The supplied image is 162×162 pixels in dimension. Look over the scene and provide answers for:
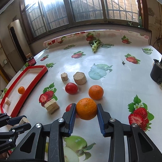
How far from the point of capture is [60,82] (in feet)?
0.854

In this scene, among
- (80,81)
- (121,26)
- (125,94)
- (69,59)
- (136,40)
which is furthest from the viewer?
(121,26)

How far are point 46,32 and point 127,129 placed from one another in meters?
2.064

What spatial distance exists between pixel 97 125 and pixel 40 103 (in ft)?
0.596

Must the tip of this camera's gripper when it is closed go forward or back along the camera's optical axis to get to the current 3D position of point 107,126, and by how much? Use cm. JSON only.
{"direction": "back", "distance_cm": 5.9}

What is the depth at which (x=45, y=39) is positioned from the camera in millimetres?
1468

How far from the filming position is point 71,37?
1.630 feet

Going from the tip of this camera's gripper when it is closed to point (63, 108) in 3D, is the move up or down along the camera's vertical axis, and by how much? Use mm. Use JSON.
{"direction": "down", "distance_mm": 25}

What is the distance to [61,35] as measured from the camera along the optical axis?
51.53 inches

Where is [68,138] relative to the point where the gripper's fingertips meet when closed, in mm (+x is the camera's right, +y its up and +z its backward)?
(-39, -77, -2)

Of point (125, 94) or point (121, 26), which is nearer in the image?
point (125, 94)

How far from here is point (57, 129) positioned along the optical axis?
0.204ft

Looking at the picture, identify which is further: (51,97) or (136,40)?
(136,40)

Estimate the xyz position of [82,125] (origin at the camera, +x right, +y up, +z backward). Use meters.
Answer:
(0.003, -0.094, -0.146)

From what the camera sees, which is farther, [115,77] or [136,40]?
[136,40]

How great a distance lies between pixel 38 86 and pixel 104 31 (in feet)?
1.776

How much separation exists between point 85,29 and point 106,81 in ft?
4.084

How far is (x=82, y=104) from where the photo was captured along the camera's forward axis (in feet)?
0.343

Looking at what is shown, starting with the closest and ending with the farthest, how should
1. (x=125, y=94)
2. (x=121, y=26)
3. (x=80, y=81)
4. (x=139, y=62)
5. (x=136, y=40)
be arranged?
(x=125, y=94), (x=80, y=81), (x=139, y=62), (x=136, y=40), (x=121, y=26)

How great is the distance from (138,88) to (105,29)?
18.29 inches

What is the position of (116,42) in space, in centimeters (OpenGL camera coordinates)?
(23.6, 27.1, -44.1)

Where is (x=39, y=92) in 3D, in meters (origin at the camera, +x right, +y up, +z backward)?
(-0.153, -0.040, -0.247)

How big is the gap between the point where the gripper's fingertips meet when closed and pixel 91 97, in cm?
5.4

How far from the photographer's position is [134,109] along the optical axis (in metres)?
0.139

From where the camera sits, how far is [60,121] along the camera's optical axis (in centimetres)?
7.4

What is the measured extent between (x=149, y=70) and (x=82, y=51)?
345 millimetres

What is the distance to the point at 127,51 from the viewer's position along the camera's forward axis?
33.8 cm
